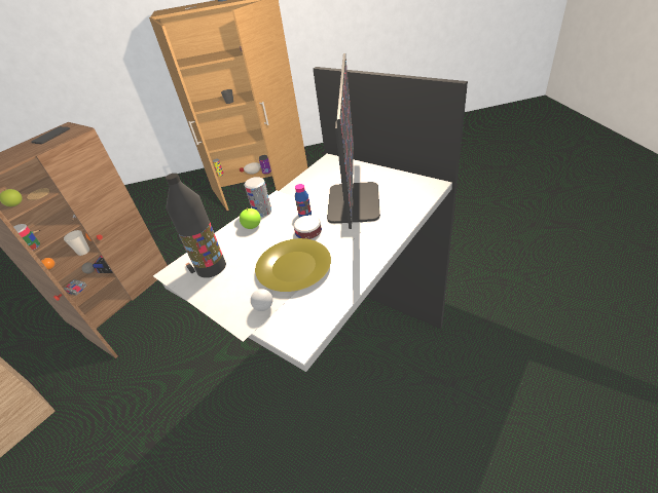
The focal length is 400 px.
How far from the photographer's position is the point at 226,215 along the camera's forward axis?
2821mm

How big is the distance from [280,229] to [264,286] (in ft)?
0.861

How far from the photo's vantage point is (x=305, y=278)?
1.081 metres

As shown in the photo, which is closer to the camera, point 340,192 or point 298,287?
point 298,287

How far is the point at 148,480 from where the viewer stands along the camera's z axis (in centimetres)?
151.9

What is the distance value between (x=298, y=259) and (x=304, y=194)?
0.228 m

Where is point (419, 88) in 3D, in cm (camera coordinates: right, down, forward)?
(28.1, -48.7, 122.6)

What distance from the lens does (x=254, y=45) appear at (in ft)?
7.808

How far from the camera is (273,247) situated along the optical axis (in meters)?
1.187

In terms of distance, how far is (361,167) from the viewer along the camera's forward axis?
4.937ft

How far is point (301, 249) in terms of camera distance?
3.860 ft

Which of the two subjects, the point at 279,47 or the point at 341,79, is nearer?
the point at 341,79

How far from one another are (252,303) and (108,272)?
5.140 feet

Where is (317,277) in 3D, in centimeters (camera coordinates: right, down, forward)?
(-3.2, 8.4, 106.9)

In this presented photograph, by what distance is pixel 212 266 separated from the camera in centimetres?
112.1

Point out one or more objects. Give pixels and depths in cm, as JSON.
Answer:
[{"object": "bottle", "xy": [302, 200], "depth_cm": 125.9}, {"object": "can", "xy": [258, 195], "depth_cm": 127.7}, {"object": "ball", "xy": [261, 300], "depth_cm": 98.3}]

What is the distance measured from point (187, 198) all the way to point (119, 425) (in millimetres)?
1260

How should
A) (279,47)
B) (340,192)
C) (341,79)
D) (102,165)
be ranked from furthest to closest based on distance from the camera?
(279,47), (102,165), (340,192), (341,79)
